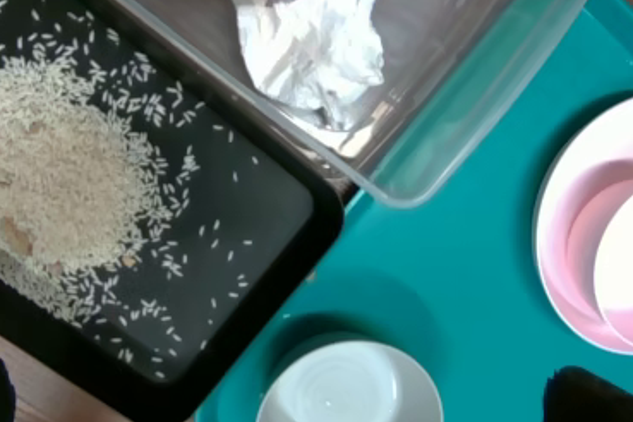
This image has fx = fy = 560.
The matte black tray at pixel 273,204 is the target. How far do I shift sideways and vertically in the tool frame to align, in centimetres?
left: 0.5 cm; down: 9.6 cm
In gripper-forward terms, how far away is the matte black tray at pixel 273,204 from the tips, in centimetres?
25.3 cm
